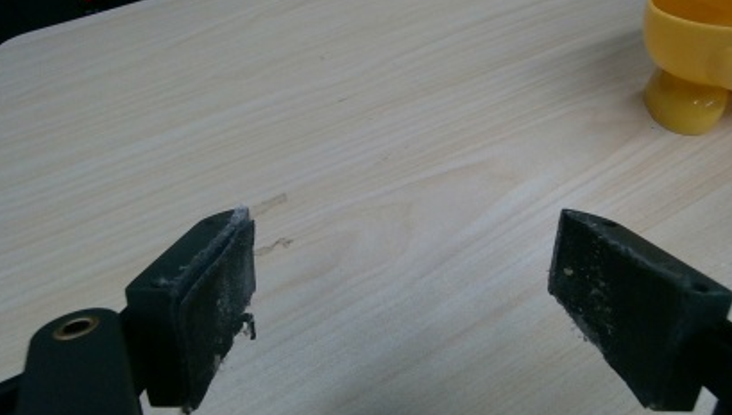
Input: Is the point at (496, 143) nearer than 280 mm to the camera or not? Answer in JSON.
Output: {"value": true}
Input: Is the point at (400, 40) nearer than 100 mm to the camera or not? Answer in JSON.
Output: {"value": false}
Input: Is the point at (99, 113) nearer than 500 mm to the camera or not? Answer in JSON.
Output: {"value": true}
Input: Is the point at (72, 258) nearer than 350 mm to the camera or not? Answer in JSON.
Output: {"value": true}
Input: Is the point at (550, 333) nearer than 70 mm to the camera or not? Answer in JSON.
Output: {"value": false}
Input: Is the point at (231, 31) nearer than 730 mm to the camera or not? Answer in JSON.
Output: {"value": true}
